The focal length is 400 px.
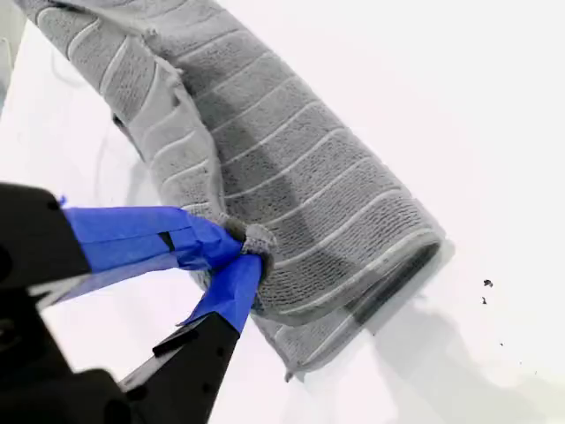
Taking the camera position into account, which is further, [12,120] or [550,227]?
[12,120]

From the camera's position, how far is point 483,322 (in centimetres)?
19.1

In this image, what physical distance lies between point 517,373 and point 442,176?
9.7 cm

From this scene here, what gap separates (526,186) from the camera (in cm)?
17.9

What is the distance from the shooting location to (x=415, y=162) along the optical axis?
207mm

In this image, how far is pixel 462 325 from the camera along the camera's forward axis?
0.647 ft

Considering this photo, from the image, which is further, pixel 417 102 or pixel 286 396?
pixel 286 396

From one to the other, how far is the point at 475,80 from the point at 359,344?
151 mm

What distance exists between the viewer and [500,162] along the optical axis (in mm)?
184

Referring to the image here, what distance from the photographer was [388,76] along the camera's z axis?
0.209 meters

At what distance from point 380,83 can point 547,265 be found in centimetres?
11.8

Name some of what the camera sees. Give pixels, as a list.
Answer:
- towel (300, 177)

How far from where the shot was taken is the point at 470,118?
189 mm

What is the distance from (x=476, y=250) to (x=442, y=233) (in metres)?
0.017

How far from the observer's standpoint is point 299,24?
0.250 metres

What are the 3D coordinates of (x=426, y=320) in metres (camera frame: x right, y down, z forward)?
(0.073, 0.056, 0.208)

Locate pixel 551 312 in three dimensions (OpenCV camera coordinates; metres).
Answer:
(0.116, 0.044, 0.174)

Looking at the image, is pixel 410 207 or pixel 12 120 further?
pixel 12 120
